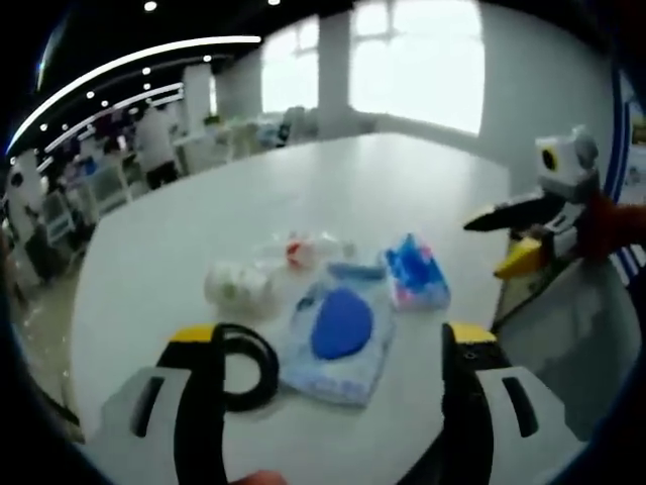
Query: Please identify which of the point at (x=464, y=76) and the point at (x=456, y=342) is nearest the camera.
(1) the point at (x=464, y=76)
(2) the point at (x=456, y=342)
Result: (2)
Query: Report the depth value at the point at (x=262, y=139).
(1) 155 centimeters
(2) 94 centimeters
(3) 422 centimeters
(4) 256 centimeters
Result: (4)
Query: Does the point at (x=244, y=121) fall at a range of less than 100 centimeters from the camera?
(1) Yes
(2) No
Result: (2)
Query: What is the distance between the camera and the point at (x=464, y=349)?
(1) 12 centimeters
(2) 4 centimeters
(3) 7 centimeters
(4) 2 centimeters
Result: (3)
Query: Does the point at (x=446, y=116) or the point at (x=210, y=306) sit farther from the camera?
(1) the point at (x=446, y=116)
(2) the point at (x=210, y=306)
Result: (1)
